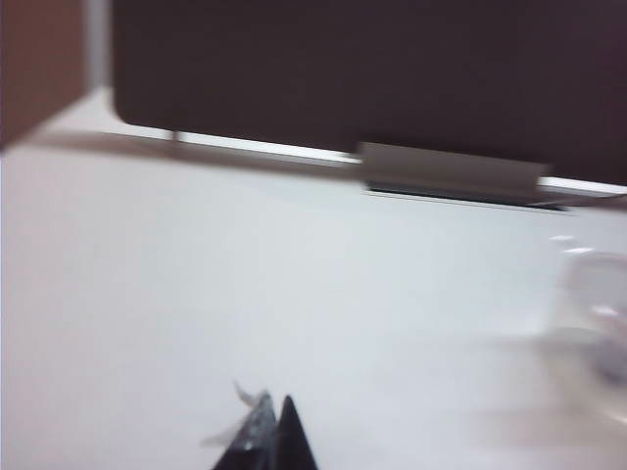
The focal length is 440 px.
Pixel (1,112) lies at roughly 699 millimeters from the camera.
Comparing pixel (32,407) and pixel (159,52), the smaller distance from the camera belongs to pixel (32,407).
Looking at pixel (423,172) and pixel (138,358), the camera sits closer to pixel (138,358).
From the lens, pixel (512,83) is about 770 millimeters away.
From the lens, pixel (293,393) is about 316 millimeters away.
